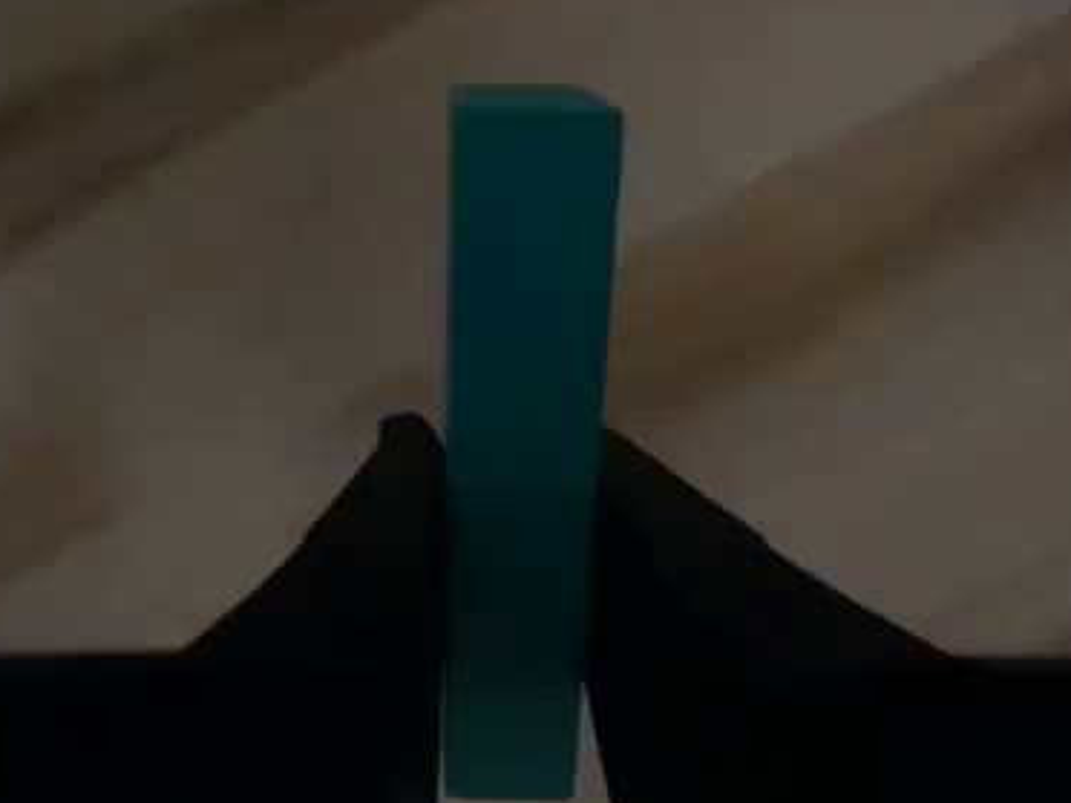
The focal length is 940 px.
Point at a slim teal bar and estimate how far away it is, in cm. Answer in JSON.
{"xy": [534, 133], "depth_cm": 7.4}
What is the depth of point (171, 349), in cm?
13.4
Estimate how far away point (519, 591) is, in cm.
8.5
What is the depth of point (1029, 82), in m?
0.131
